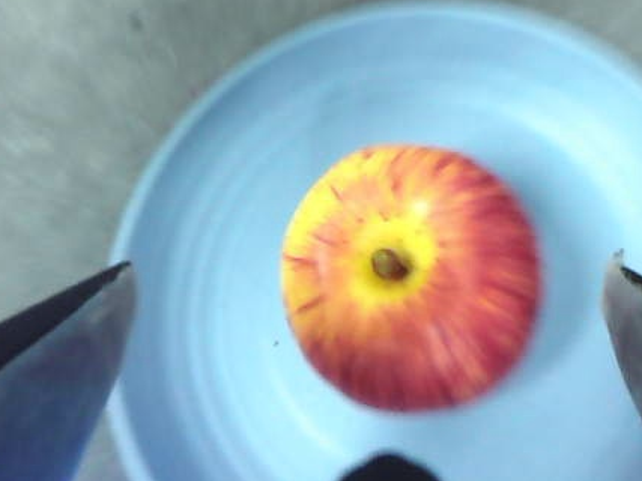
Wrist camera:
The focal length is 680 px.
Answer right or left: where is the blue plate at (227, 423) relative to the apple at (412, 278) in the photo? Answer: left
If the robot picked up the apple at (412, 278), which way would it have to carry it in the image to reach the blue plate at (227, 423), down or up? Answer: down
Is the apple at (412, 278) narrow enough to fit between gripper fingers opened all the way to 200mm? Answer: yes
